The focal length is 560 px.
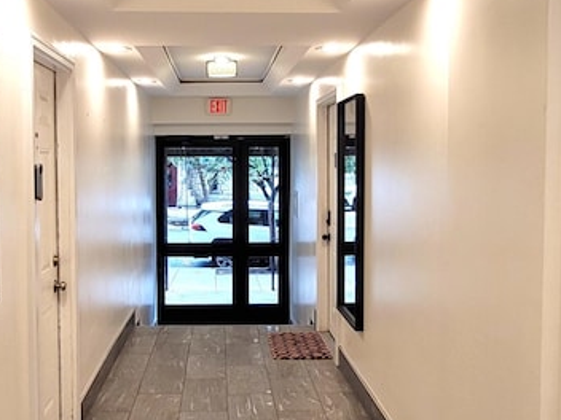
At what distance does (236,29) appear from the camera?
3.07 metres

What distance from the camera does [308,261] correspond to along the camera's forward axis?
5808mm

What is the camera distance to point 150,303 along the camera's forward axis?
6.64 meters

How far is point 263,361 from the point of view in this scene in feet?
14.7

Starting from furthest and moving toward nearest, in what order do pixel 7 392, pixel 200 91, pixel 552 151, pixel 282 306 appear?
pixel 282 306 > pixel 200 91 > pixel 7 392 > pixel 552 151

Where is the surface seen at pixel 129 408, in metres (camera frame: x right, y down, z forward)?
(-0.97, 1.28, 3.55)

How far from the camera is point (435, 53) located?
2405 millimetres

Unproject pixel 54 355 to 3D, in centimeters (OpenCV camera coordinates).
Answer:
(-126, 81, 302)

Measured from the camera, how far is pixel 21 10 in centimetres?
218

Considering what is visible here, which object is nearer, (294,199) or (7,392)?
(7,392)

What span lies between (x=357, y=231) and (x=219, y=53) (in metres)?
1.96

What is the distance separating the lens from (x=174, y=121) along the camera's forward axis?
6.65 m

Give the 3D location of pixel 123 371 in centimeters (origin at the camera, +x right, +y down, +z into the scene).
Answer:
(-120, 123, 419)

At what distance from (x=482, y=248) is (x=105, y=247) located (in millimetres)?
2843

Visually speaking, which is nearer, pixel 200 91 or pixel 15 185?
pixel 15 185

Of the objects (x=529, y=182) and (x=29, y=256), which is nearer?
(x=529, y=182)

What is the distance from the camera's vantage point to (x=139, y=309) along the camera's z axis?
572cm

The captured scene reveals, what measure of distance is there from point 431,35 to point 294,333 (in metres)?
3.42

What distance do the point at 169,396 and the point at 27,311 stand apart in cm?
173

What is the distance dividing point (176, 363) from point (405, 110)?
2.74 metres

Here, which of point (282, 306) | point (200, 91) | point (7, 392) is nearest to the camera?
point (7, 392)

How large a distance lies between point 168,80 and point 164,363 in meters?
2.64

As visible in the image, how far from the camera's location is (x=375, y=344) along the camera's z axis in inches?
134
